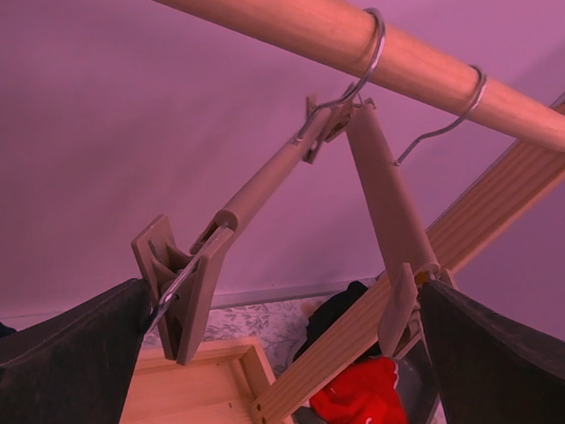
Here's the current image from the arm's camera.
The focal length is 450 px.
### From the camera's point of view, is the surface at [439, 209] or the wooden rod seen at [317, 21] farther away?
the surface at [439, 209]

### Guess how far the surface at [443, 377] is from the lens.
4.8 in

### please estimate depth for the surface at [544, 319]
35.1 in

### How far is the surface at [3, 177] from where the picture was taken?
18.1 in

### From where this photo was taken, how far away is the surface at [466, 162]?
35.3 in

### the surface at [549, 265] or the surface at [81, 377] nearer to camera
the surface at [81, 377]

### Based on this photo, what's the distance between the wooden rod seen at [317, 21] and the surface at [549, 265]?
35.5 in

